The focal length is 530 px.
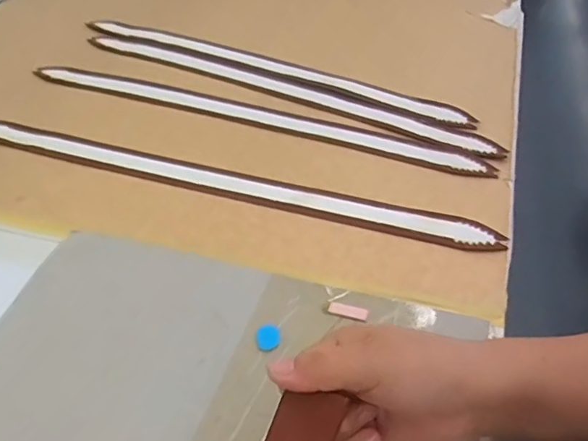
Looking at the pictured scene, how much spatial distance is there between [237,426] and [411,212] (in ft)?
0.765

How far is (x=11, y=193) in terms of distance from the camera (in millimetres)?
535

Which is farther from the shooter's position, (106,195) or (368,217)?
(106,195)

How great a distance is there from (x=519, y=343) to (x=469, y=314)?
0.094 meters

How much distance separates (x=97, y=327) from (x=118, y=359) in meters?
0.034

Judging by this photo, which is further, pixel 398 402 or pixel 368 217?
pixel 368 217

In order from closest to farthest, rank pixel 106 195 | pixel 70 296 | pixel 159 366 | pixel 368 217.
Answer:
pixel 159 366 < pixel 70 296 < pixel 368 217 < pixel 106 195

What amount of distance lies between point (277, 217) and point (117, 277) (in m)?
0.142

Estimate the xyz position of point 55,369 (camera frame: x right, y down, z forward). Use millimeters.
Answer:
(-171, 107, 393)

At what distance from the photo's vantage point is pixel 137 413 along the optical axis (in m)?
0.366

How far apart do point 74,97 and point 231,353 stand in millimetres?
413

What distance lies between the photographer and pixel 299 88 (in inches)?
24.77

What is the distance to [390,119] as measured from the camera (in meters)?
0.574

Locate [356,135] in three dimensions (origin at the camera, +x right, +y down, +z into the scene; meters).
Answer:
(0.066, -0.090, 0.558)

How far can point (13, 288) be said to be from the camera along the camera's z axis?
447 mm

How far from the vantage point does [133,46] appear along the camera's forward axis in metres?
0.736

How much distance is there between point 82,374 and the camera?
388 millimetres

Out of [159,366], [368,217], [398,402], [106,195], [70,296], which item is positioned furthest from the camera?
[106,195]

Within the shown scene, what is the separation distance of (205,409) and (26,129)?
0.405 m

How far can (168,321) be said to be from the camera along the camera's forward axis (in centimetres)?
40.7

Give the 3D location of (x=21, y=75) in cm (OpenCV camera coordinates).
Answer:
(-34.5, -18.4, 69.6)

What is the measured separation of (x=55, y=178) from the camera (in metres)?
0.543

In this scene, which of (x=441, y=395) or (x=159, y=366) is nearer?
(x=441, y=395)
